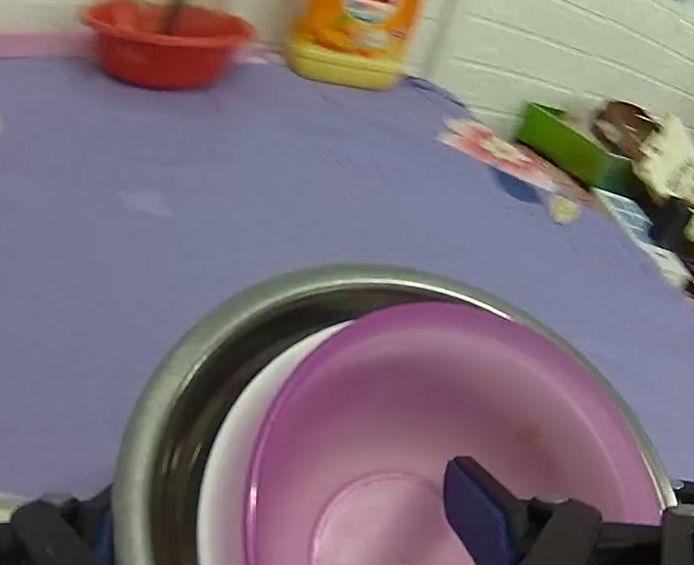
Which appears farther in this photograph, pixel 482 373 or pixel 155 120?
pixel 155 120

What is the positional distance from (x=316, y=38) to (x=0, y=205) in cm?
45.6

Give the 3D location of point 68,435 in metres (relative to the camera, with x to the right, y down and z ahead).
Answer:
(-0.119, 0.064, 0.239)

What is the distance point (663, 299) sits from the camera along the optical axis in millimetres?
506

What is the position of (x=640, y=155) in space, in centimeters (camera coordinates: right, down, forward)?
(48.1, -21.2, 91.7)

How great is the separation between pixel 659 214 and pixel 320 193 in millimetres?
530

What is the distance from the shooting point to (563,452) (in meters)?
0.16

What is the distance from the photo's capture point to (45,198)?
1.226 feet

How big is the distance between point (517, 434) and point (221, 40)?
508mm

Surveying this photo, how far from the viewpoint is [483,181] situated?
58.7cm

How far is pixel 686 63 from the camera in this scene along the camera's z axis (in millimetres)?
1133

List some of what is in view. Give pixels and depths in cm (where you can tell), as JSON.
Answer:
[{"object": "purple bowl", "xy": [440, 408], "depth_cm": 17.1}, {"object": "purple flowered tablecloth", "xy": [44, 284], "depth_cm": 30.8}, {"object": "white bowl", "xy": [230, 466]}, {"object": "steel bowl", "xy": [184, 375]}]

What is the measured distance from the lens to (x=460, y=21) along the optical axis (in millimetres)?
870

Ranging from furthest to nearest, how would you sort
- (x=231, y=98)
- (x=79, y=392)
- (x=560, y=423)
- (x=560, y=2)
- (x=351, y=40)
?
(x=560, y=2) > (x=351, y=40) > (x=231, y=98) > (x=79, y=392) > (x=560, y=423)

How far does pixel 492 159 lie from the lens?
2.143 ft

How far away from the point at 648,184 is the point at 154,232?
2.615 ft

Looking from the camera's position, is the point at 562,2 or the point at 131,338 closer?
the point at 131,338

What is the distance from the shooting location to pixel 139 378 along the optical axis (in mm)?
278
